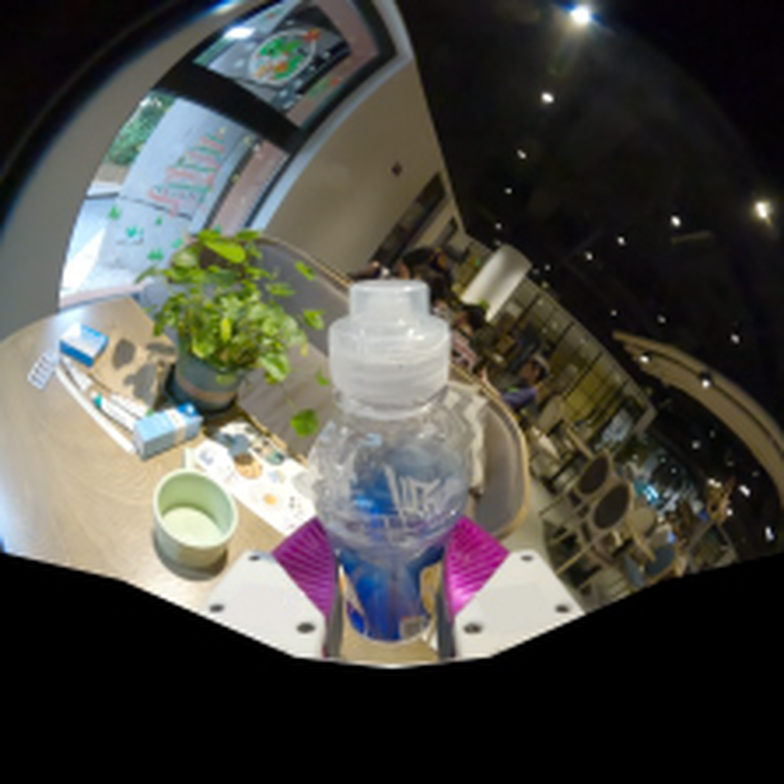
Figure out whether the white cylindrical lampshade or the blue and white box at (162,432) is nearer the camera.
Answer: blue and white box
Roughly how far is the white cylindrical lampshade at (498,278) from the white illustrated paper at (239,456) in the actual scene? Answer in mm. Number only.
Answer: 5061
